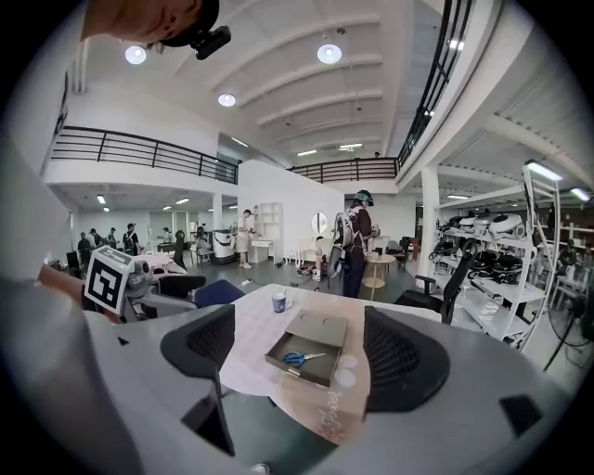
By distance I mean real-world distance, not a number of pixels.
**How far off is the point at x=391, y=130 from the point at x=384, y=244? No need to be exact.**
Approximately 180 inches.

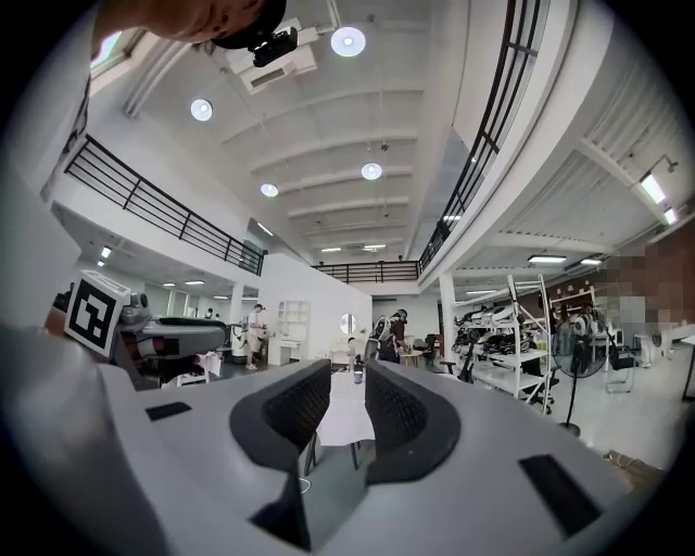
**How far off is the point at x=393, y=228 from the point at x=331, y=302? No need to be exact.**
Approximately 217 inches.

